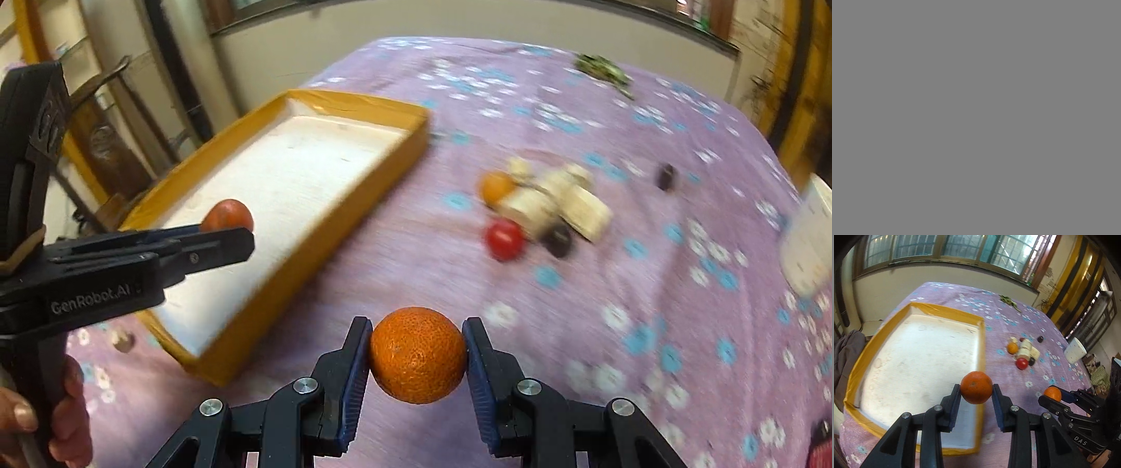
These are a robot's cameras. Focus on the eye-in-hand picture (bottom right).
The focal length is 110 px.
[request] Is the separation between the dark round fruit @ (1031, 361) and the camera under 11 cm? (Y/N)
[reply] N
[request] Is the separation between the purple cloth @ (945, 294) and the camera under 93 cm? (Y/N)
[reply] Y
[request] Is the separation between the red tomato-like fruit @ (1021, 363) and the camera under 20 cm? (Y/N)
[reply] N
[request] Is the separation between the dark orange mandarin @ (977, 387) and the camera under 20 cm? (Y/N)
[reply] Y
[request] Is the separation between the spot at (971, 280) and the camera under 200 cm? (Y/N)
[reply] Y
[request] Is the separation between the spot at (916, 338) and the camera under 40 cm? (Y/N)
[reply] Y
